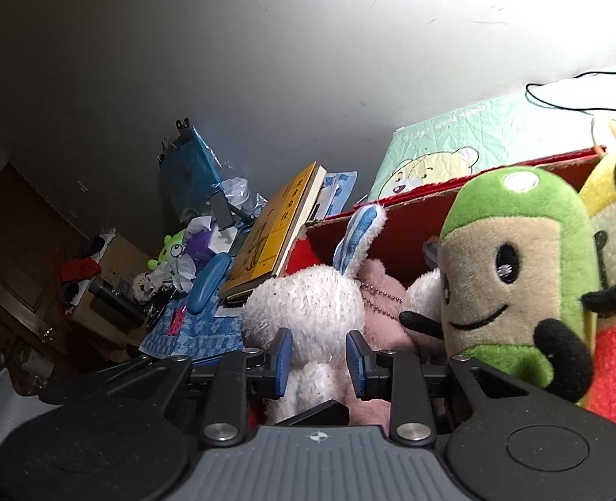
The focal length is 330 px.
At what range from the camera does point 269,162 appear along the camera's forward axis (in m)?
0.79

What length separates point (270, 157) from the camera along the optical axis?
2.553 feet

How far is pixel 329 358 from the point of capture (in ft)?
0.49

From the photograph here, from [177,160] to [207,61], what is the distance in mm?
311

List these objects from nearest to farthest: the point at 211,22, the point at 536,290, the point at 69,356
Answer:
the point at 536,290 < the point at 211,22 < the point at 69,356

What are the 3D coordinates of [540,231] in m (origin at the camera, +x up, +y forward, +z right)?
(0.007, 0.094, 0.081)

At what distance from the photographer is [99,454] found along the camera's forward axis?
0.138ft

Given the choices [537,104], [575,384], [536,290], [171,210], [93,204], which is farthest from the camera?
[93,204]

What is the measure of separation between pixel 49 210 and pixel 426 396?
8.739ft

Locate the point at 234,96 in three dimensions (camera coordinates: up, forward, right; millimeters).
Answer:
(342, 662, -165)

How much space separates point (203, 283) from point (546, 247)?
0.66m

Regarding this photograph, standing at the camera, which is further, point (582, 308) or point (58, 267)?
point (58, 267)

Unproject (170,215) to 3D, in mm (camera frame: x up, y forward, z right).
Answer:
(136, 1204, -538)

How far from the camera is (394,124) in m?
0.58

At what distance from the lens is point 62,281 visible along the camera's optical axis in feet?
3.07

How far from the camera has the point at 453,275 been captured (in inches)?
4.68

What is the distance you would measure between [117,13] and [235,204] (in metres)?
0.60

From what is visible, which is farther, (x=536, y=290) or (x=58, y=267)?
(x=58, y=267)

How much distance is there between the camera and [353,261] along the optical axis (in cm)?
19.2

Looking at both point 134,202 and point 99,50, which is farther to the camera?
point 134,202

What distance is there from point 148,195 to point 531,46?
1.25m

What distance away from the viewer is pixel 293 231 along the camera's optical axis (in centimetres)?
50.9

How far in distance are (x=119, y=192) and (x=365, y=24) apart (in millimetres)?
1201
